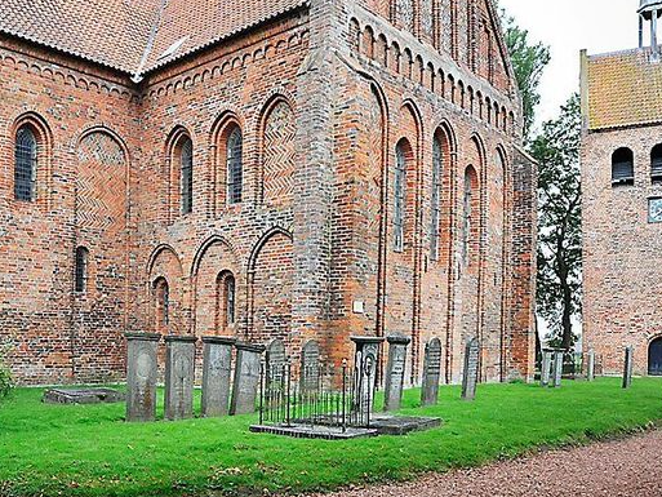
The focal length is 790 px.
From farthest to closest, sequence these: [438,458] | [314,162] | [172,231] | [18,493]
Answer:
1. [172,231]
2. [314,162]
3. [438,458]
4. [18,493]

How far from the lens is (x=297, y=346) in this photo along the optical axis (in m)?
18.1

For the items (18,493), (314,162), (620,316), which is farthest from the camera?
(620,316)

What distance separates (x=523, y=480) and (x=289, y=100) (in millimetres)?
11457

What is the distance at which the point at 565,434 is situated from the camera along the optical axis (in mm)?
13736

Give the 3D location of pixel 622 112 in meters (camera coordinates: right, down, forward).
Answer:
(14.01, -6.68, 40.59)

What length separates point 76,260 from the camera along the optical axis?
21329 mm

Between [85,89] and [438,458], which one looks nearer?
[438,458]

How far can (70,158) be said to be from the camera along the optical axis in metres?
20.9

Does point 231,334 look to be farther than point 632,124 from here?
No

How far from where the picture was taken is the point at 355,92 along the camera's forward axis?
61.3ft

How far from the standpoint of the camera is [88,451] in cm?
948

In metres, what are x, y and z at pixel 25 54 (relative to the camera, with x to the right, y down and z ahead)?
(-7.97, -5.04, 19.61)

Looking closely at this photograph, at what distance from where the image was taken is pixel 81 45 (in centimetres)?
2119

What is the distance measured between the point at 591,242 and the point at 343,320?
82.7 feet

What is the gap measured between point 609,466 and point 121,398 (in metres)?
9.11

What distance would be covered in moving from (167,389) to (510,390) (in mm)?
11078

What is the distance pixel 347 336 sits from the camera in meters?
18.2

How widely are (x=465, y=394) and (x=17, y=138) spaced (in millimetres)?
12717

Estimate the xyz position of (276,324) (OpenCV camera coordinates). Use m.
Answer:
(-1.32, 1.79, 18.97)

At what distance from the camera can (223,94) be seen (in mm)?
20671

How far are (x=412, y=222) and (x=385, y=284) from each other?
8.48ft

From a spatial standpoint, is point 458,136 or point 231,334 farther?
point 458,136
